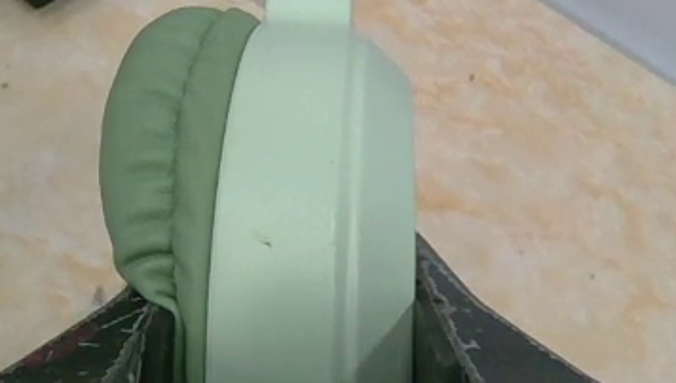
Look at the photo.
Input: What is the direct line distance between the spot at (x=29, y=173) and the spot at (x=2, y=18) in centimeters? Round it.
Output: 12cm
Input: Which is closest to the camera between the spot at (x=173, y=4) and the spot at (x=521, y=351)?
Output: the spot at (x=521, y=351)
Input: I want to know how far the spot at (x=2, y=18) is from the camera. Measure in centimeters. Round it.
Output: 52cm
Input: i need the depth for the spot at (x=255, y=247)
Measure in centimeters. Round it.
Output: 11cm
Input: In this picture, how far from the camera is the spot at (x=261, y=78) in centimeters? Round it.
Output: 12cm
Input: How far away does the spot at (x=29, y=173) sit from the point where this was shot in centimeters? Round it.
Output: 47cm
